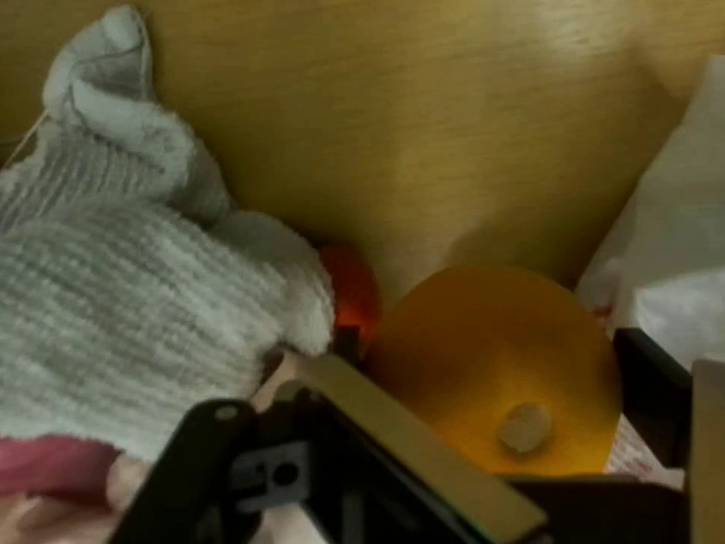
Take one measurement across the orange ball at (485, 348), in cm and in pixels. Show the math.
True size ≈ 6.6 cm
Edges: (416, 287), (608, 457)
Size in pixels = √((608 - 416)² + (457 - 287)²) = 256 px
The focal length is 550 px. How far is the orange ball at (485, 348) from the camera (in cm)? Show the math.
Depth = focal length × true size / size in pixels = 550 × 6.6 / 256 = 14.2 cm
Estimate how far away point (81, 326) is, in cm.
17.8
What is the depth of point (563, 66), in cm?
23.7
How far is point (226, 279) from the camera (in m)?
0.20
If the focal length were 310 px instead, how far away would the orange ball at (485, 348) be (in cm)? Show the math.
Depth = focal length × true size / size in pixels = 310 × 6.6 / 256 = 8.0 cm
